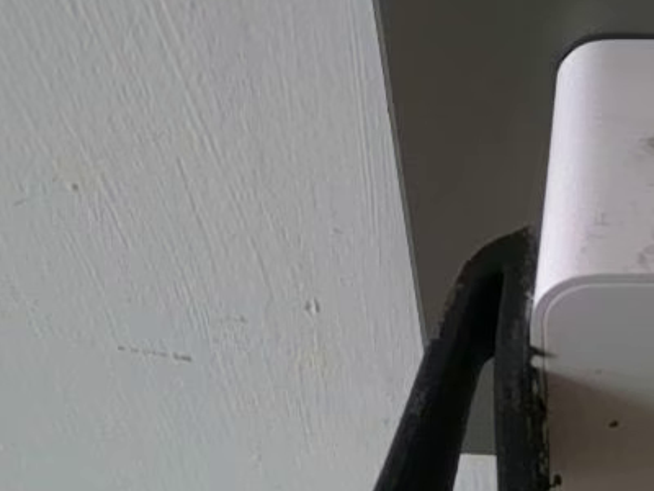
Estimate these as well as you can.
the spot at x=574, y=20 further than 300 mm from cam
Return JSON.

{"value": false}

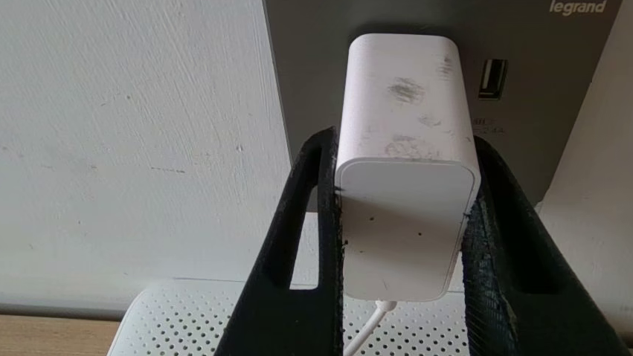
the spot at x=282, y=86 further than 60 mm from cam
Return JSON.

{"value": true}

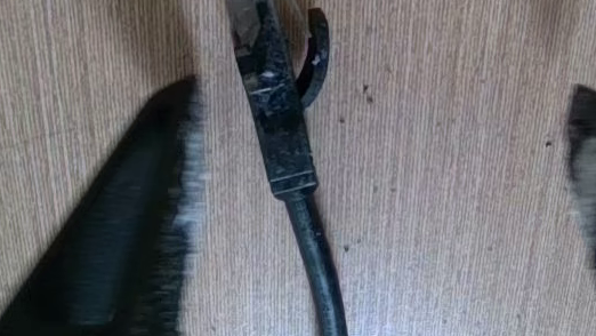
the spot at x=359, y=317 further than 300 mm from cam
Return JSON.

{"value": false}

